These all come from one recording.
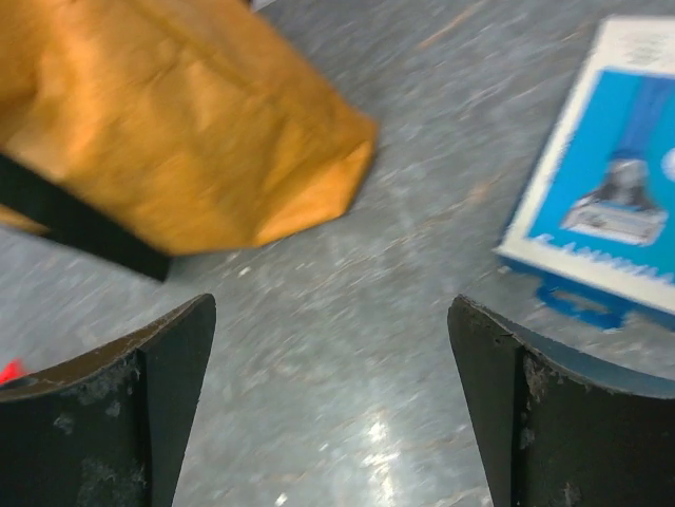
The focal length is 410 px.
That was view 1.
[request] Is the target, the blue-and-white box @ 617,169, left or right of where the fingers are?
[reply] right
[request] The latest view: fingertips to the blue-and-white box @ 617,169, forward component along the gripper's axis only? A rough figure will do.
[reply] 5 inches
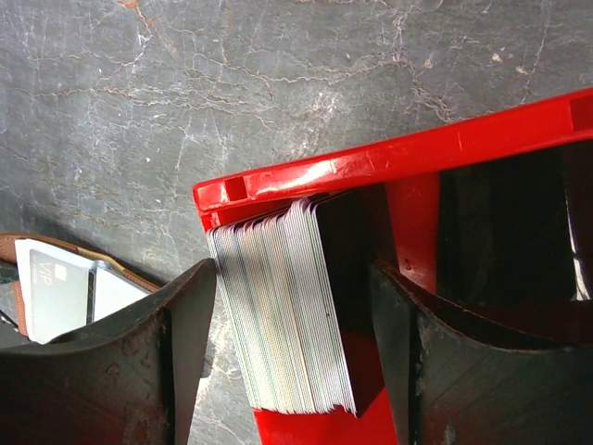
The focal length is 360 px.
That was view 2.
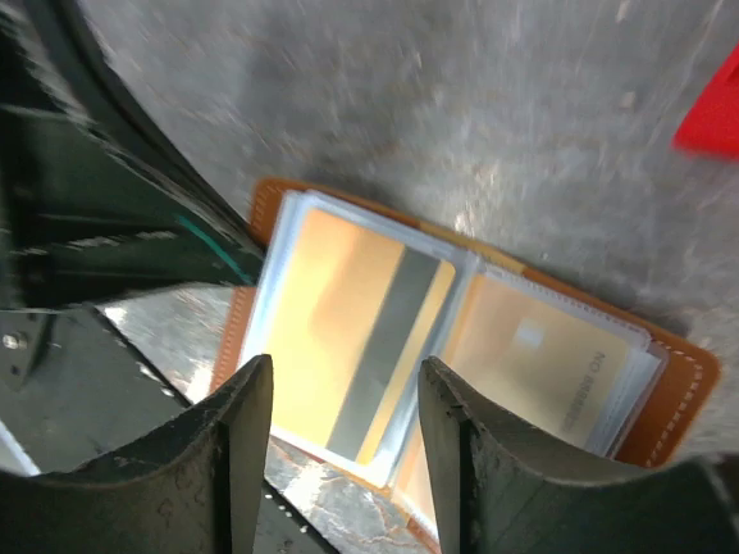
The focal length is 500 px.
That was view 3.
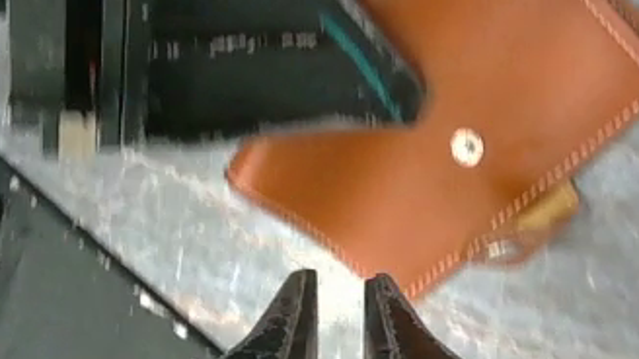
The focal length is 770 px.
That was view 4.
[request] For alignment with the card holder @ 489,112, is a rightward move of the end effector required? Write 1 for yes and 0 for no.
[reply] 1
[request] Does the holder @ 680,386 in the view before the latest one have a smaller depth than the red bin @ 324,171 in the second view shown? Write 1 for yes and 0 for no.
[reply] 0
